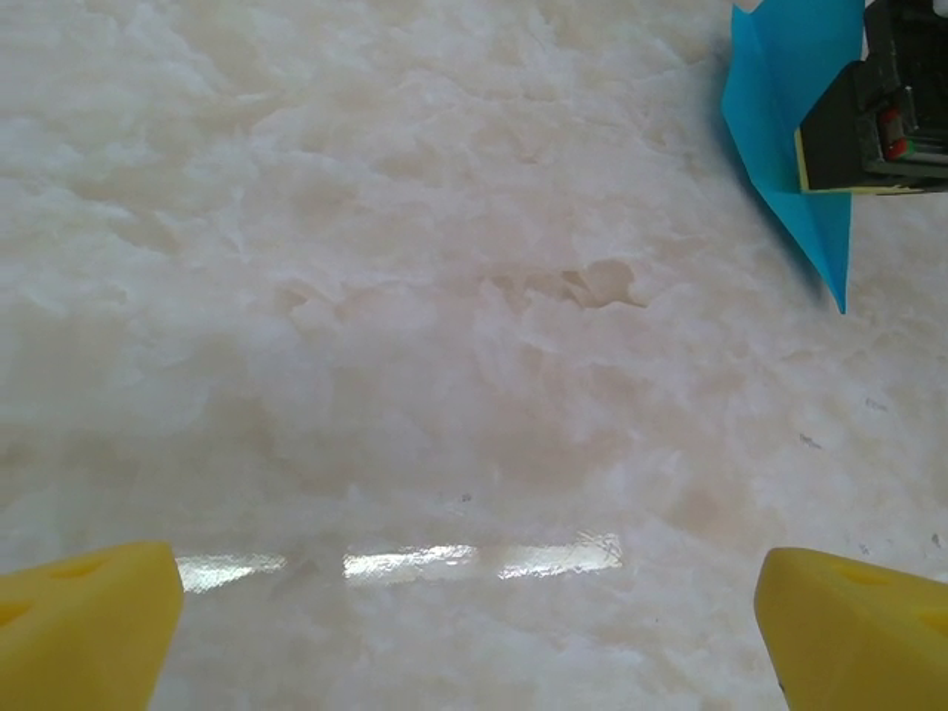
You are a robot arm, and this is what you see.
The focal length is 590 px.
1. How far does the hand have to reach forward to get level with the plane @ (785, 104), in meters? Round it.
About 0.28 meters
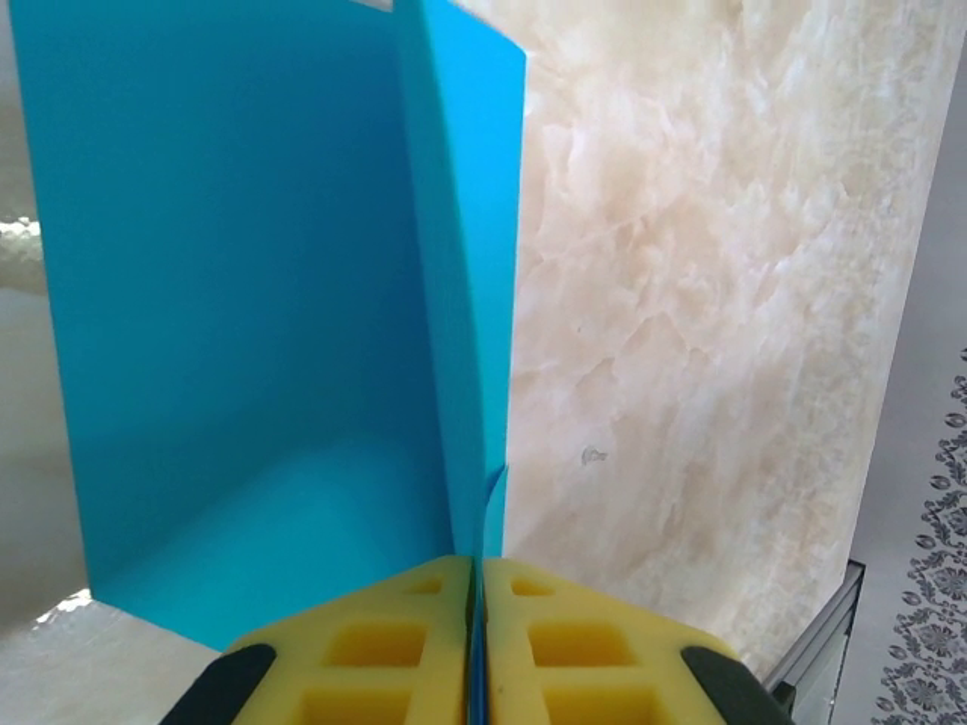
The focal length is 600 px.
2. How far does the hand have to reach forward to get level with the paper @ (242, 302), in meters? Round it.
About 0.02 meters
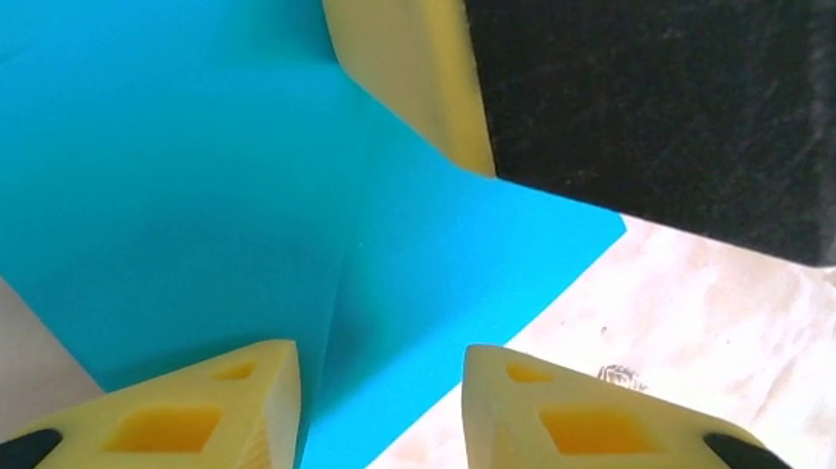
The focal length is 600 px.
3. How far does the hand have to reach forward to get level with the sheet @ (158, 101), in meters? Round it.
About 0.01 meters
